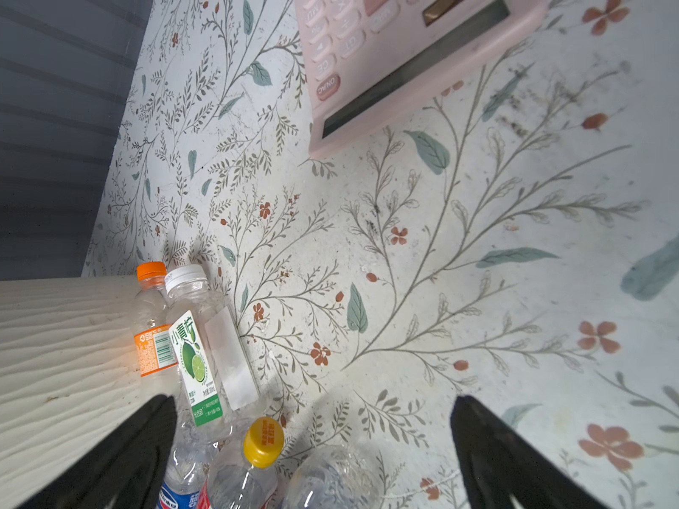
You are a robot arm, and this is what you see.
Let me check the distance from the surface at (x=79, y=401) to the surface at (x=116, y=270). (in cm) About 25.9 centimetres, straight-line.
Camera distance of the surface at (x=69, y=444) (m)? Close to 0.255 metres.
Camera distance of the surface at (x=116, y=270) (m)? Roughly 0.457 metres from the viewpoint.
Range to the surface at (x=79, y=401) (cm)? The camera is 26.0 centimetres from the surface at (x=79, y=401).
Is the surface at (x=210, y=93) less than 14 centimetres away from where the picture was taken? No.
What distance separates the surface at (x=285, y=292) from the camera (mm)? Estimated at 247 millimetres.
